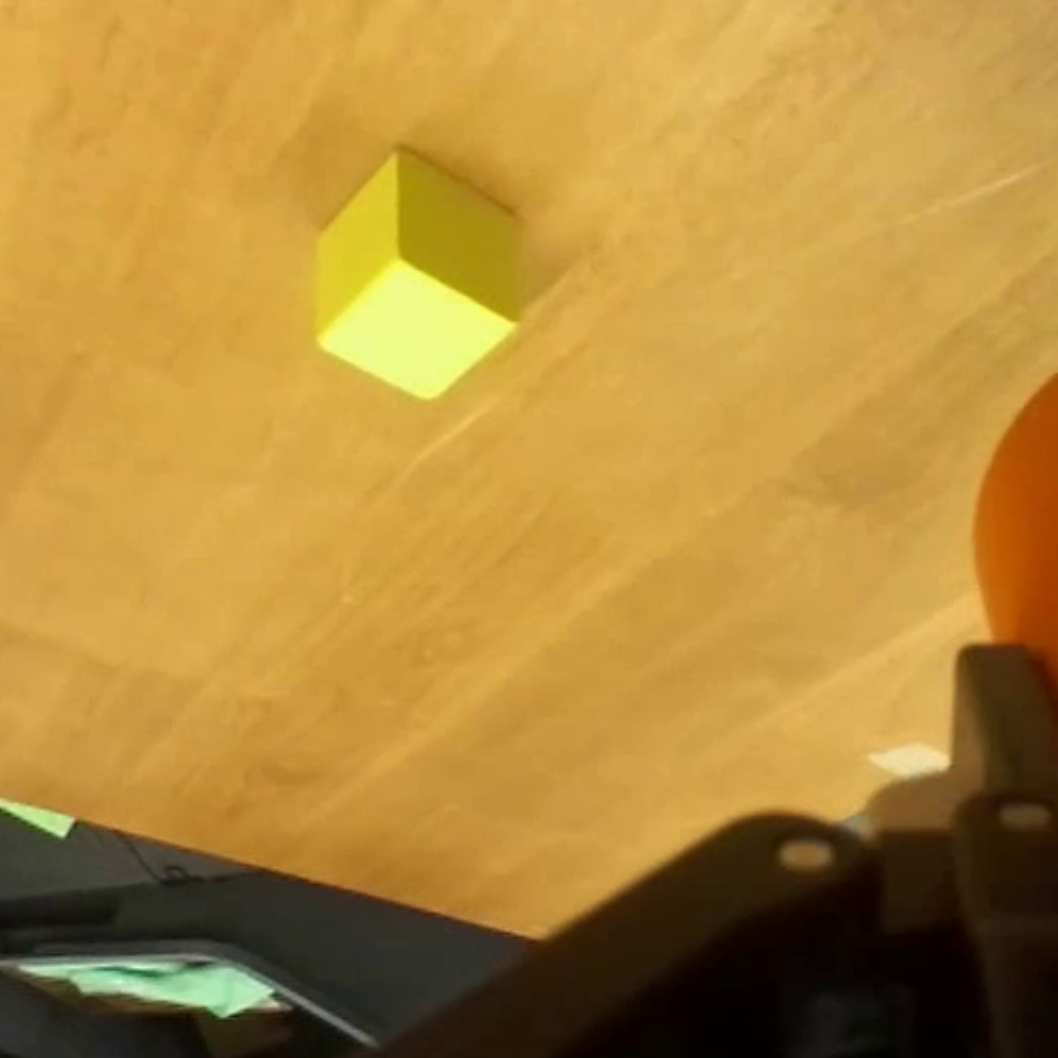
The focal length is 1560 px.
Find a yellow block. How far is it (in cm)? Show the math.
Pixel: (416, 248)
Opposite edges: (362, 369), (473, 190)
Size in the image = √((473 − 362)² + (369 − 190)²) = 211 px
True size ≈ 4.4 cm
Distance from the camera = focal length × true size ÷ size in the image = 1560 × 4.4 ÷ 211 = 32.5 cm
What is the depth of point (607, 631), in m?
0.476
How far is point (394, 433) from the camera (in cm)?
39.7
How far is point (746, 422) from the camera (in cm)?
38.6
